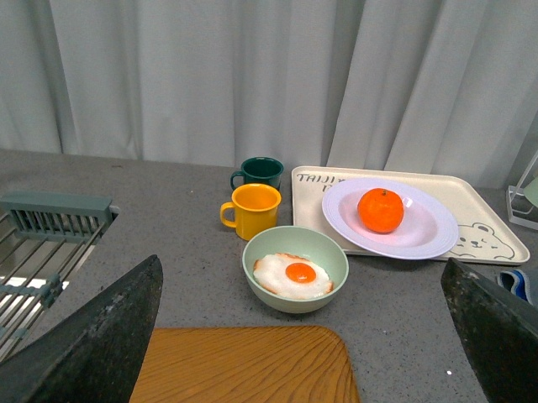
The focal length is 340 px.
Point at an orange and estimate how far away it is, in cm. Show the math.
Location: (380, 207)
Endpoints: (357, 210), (403, 210)
Size in the image = 403 − 357 = 46 px
Real size ≈ 7.3 cm
Distance = focal length × real size / size in the image = 340 × 7.3 / 46 = 54.0 cm
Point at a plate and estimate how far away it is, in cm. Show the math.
Location: (426, 234)
Endpoints: (323, 196), (456, 240)
Size in the image = √((456 − 323)² + (240 − 196)²) = 140 px
Real size ≈ 22.9 cm
Distance = focal length × real size / size in the image = 340 × 22.9 / 140 = 55.6 cm
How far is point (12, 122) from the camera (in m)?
0.725
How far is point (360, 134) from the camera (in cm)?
68.0
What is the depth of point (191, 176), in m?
0.704
